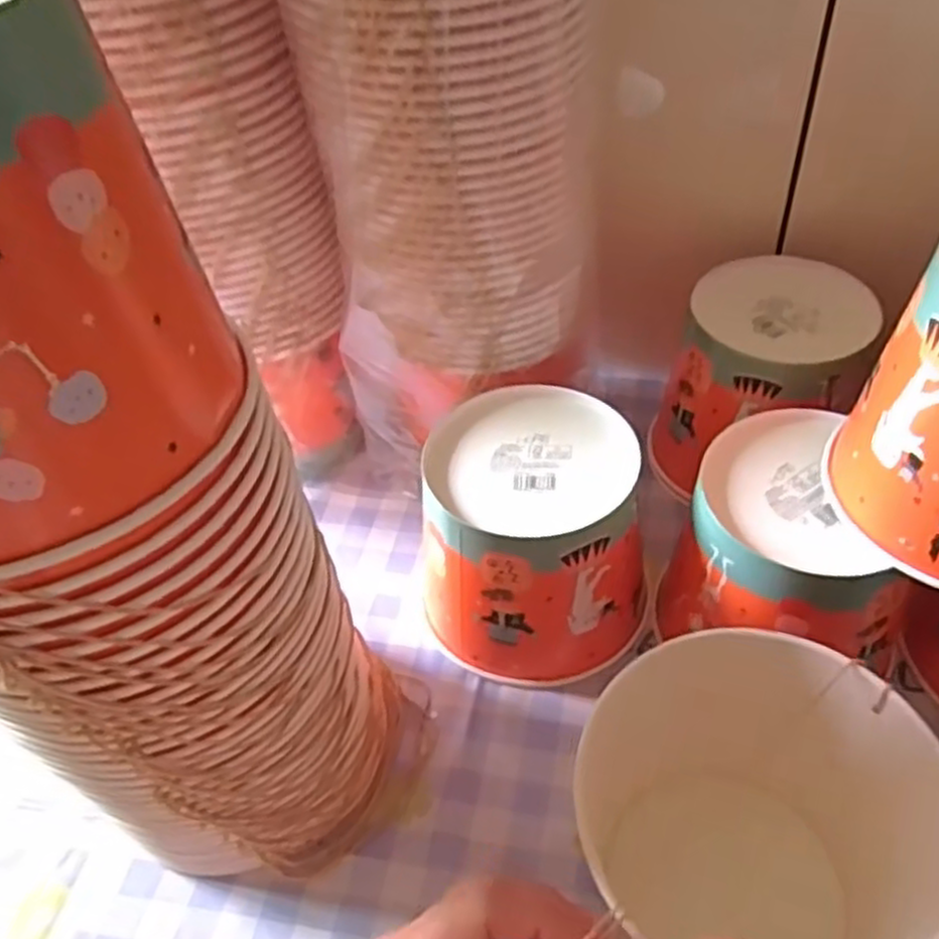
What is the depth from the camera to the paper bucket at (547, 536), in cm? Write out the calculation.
Edge pixels: (532, 385), (532, 686)
Real span across the view ≈ 20.1 cm
Span in the image = 686 - 385 = 301 px
Focal length ≈ 790 px
Distance = focal length · real span / span in the image = 790 · 20.1 / 301 = 52.8 cm
